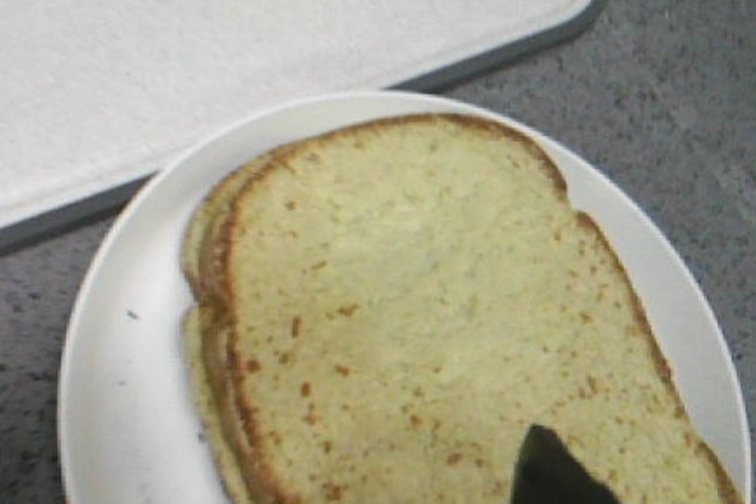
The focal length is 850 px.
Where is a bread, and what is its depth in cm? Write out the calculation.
Position in the image: (408, 292)
Opposite edges: (243, 494), (645, 317)
Span in the image = √((645 - 243)² + (494 - 317)²) = 439 px
Real span ≈ 11.0 cm
Depth = focal length × real span / span in the image = 850 × 11.0 / 439 = 21.3 cm
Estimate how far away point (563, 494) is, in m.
0.095
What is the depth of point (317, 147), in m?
0.214
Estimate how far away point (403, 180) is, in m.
0.213
